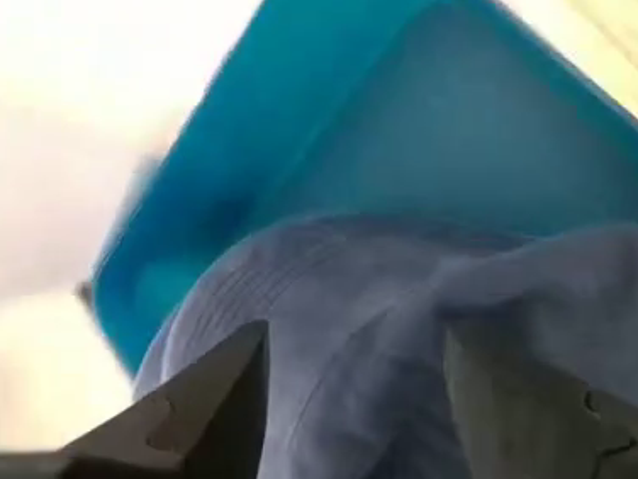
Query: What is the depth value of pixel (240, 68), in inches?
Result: ~7.0 inches
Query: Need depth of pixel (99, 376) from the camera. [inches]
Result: ~13.9 inches
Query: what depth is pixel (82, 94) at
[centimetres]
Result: ~18.7 centimetres
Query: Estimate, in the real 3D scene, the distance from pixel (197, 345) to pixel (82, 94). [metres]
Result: ~0.095 metres
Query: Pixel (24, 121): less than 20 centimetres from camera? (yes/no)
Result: yes
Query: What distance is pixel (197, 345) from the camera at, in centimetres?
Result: ~17.3 centimetres
